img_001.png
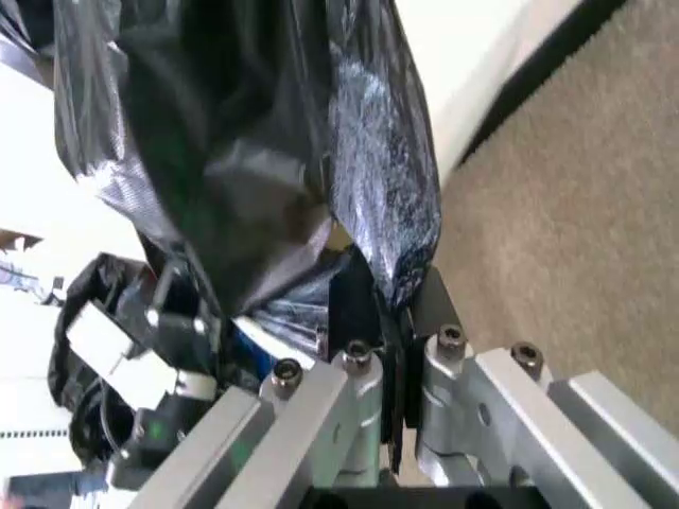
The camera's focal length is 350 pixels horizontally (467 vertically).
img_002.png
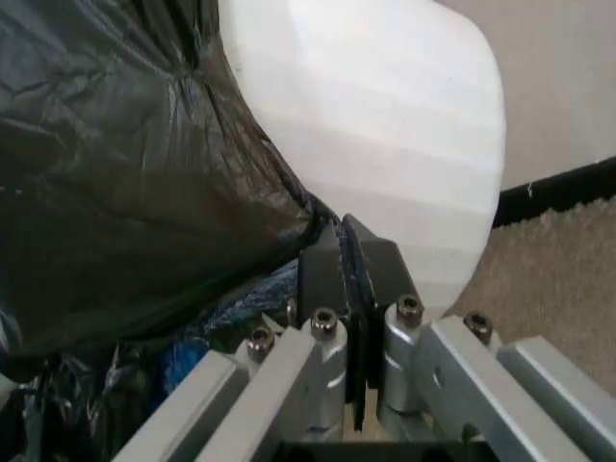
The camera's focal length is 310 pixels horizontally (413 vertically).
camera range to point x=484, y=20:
37.0 centimeters
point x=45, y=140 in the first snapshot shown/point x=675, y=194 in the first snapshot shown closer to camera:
Point x=675, y=194 in the first snapshot shown
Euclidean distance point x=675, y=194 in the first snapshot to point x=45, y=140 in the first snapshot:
82.8 centimeters
